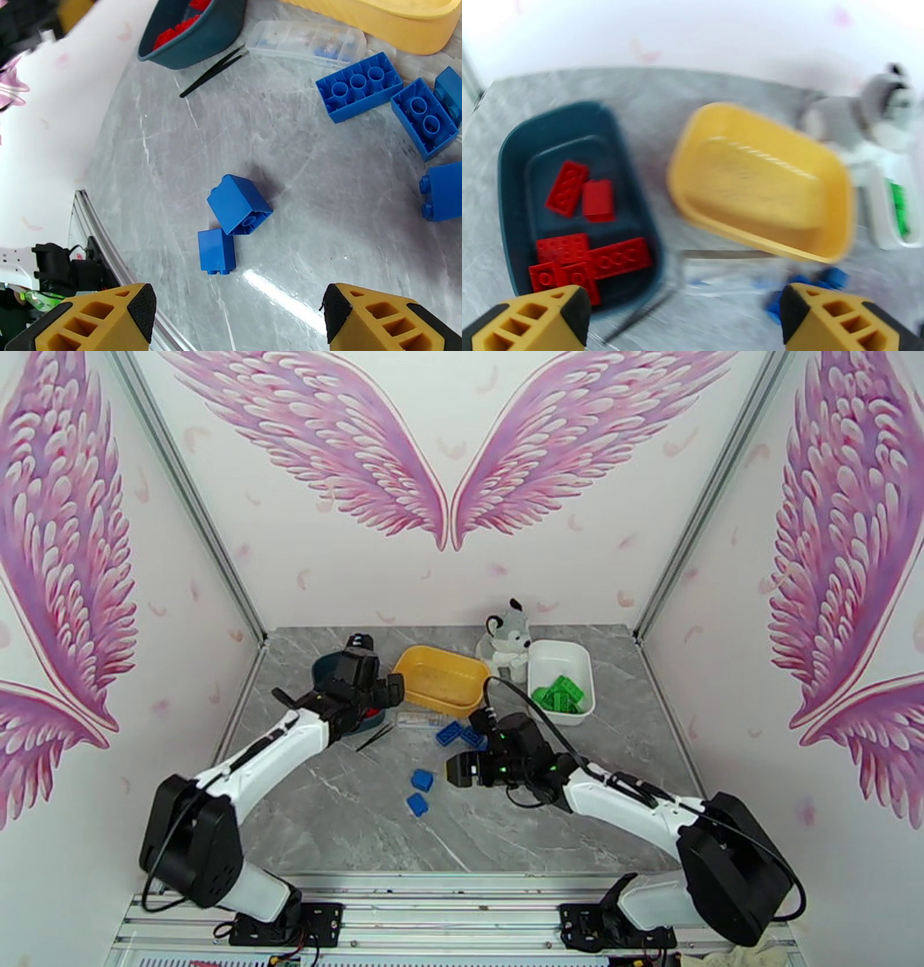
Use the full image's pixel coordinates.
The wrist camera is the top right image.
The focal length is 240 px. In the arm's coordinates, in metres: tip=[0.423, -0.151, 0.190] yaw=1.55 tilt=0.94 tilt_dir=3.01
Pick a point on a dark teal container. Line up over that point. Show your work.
Dark teal container: at (505, 167)
Spot straight below the gripper: (664, 294)
Offset right in the picture ≈ -0.206 m
Offset up in the picture ≈ 0.120 m
Picture right, in the arm's axes = (cos(yaw), sin(yaw)) = (cos(1.55), sin(1.55)) = (0.021, 1.000)
Picture up, in the arm's axes = (-sin(yaw), cos(yaw)) = (-1.000, 0.021)
Move = offset right * picture right + offset up * picture up = -0.206 * (0.021, 1.000) + 0.120 * (-1.000, 0.021) = (-0.124, -0.203) m
Goal = tip + move = (0.423, -0.151) + (-0.124, -0.203) = (0.299, -0.354) m
Length of the move = sqrt((-0.124)^2 + (-0.203)^2) = 0.238 m
Lined up before the move (within 0.02 m)? 0.238 >= 0.02, so no
